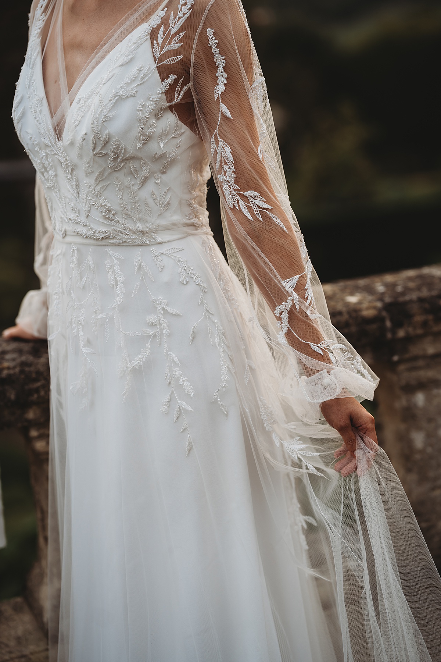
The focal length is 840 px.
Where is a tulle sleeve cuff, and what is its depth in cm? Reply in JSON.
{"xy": [325, 390], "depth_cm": 134.8}
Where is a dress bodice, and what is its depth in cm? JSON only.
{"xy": [114, 149], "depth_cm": 135.9}
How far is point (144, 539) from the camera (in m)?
1.40
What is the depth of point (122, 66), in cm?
134.2
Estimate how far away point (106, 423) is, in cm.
142.9
